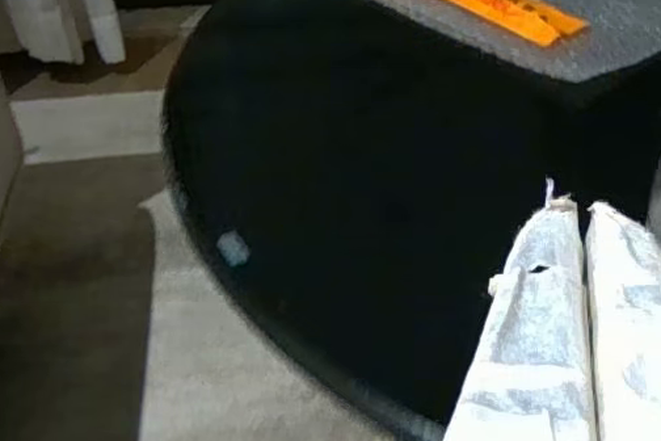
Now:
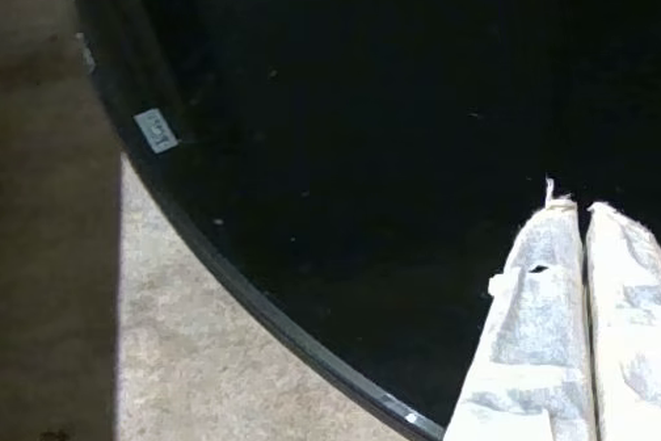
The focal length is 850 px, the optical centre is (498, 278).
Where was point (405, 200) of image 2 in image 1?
[424, 295]
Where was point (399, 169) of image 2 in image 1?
[419, 276]
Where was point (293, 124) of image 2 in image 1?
[338, 245]
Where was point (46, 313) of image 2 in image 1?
out of view
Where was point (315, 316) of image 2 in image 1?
[355, 370]
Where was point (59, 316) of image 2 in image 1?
out of view
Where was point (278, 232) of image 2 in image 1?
[327, 315]
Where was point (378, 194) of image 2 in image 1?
[403, 291]
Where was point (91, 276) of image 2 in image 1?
out of view
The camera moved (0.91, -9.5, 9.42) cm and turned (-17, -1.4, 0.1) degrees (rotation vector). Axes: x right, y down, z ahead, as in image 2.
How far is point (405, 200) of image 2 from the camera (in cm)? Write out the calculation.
Same point in image 1: (424, 295)
Lens distortion: small
With the camera's turn undone = (424, 295) rotated by (17, 1.4, -0.1) degrees = (442, 37)
Shift in y = 37 − 200 = -163 px
Pixels from centre = 37 − 278 = -241 px
Depth = (focal length × move down − pixels from centre × move ahead) / shift = (850 × (-9.5) − (-241) × 9.42) / (-163) = (-8075 − (-2270.22)) / (-163) = -5804.78 / (-163) = 35.6 cm
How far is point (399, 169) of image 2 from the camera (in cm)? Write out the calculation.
Same point in image 1: (419, 276)
Lens distortion: small
With the camera's turn undone = (419, 276) rotated by (17, 1.4, -0.1) degrees = (437, 16)
Shift in y = 16 − 169 = -153 px
Pixels from centre = 16 − 278 = -262 px
Depth = (focal length × move down − pixels from centre × move ahead) / shift = (850 × (-9.5) − (-262) × 9.42) / (-153) = (-8075 − (-2468.04)) / (-153) = -5606.96 / (-153) = 36.6 cm
